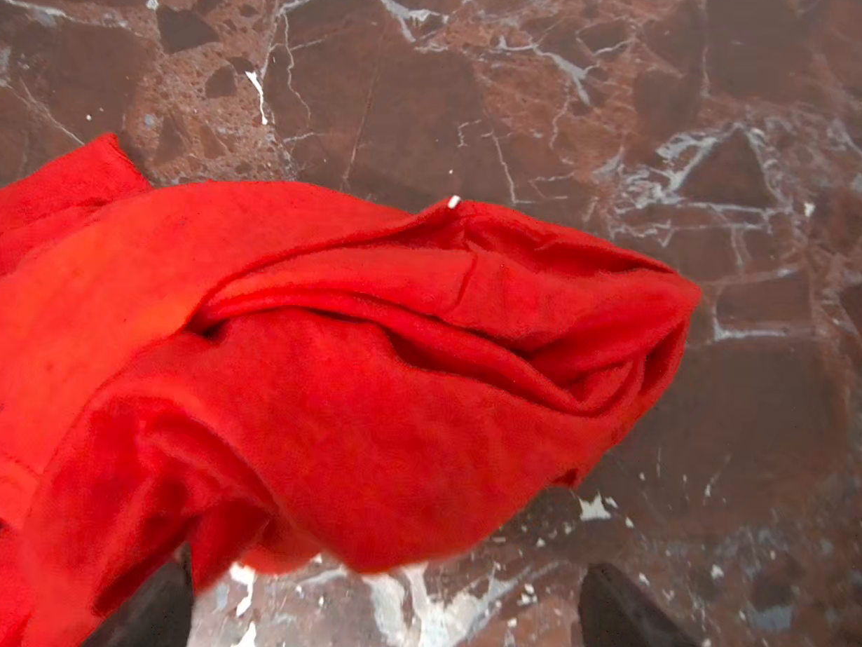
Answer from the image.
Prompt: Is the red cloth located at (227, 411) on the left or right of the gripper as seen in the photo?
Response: left

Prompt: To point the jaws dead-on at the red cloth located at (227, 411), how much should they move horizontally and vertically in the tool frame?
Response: left: 1.3in, up: 0.9in

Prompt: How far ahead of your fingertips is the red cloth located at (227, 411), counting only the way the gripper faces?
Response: 0.8in

